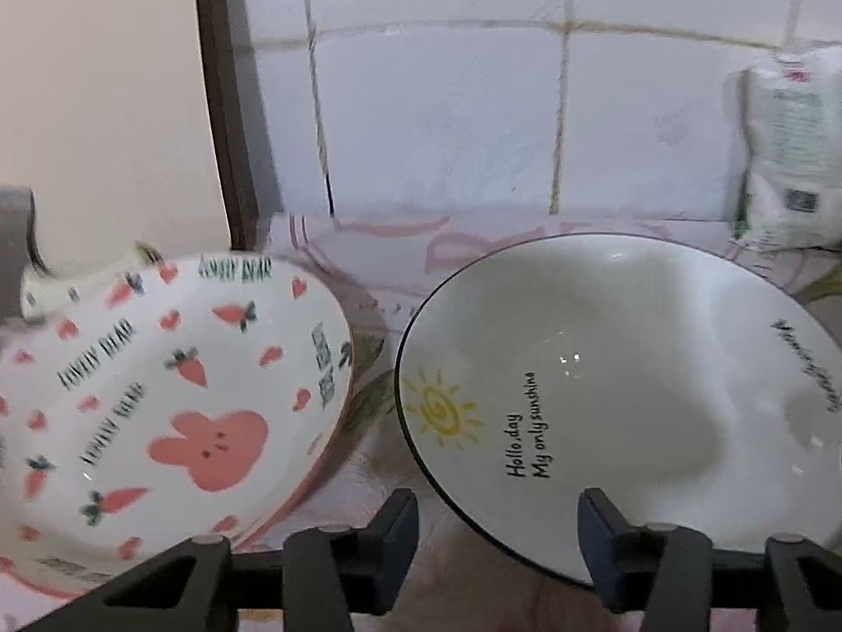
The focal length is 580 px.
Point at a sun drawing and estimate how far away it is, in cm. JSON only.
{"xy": [440, 414], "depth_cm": 21.7}
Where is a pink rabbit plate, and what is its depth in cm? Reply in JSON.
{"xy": [181, 403], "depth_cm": 24.6}
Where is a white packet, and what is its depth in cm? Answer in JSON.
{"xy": [815, 109], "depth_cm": 29.6}
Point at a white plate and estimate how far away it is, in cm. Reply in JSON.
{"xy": [651, 372], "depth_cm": 26.6}
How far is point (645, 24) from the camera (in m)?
0.30
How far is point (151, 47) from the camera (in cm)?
24.1
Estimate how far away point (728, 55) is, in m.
0.31
